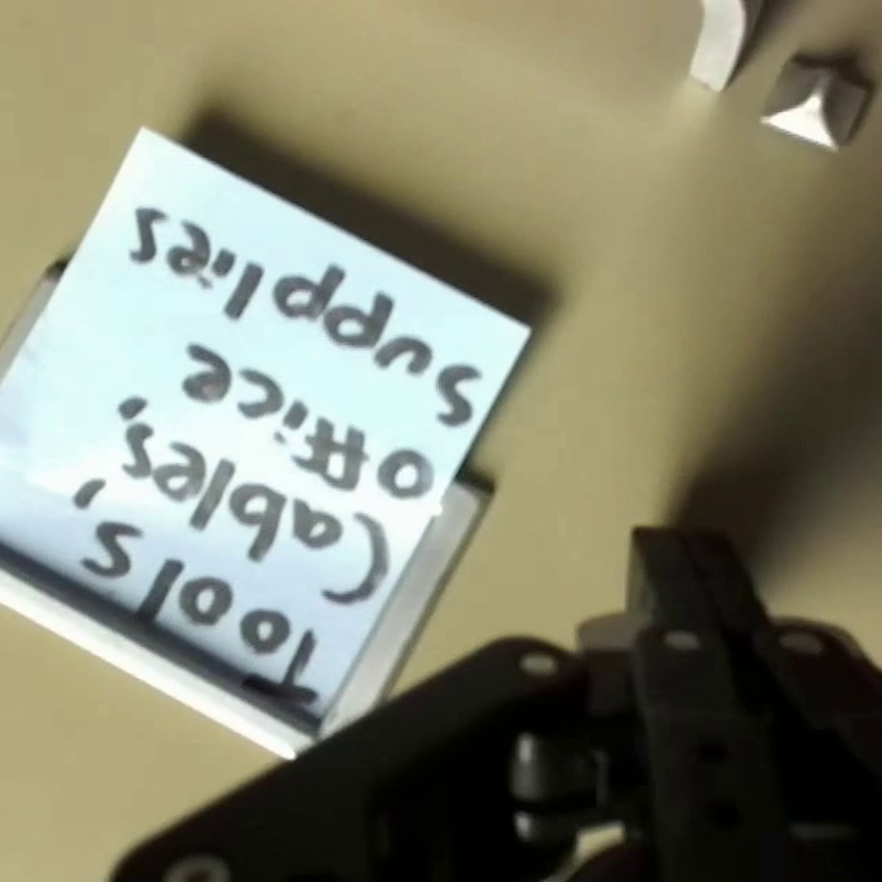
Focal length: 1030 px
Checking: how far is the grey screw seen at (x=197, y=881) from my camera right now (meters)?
Maybe 0.086 meters.

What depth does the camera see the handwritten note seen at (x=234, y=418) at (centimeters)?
Close to 20.3 centimeters.

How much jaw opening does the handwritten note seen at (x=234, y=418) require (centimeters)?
Maybe 8.9 centimeters.

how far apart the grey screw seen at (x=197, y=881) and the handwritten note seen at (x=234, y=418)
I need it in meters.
Roughly 0.129 meters in a straight line.

